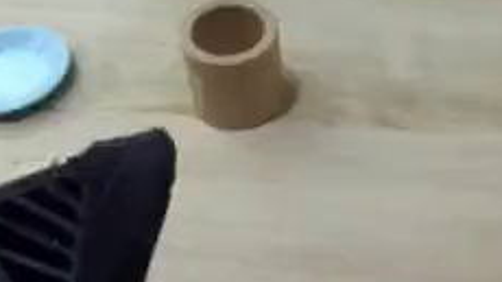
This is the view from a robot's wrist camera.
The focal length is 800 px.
A grasp on the tan ribbed cup requires a jaw opening of about 5.4 cm.
The camera depth at the light-blue plate at pixel (7,68) is 52.7 cm.
Tip to tip, the tan ribbed cup measures about 7.7 cm.
